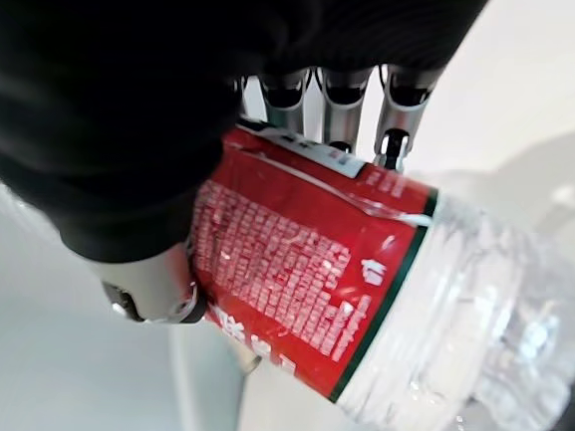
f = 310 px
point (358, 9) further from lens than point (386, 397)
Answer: nope
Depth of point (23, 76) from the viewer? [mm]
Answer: About 37 mm.
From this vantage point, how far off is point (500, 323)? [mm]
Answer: It's 80 mm away.
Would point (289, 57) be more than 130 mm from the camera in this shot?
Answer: nope
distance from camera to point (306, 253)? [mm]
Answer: About 88 mm from the camera.
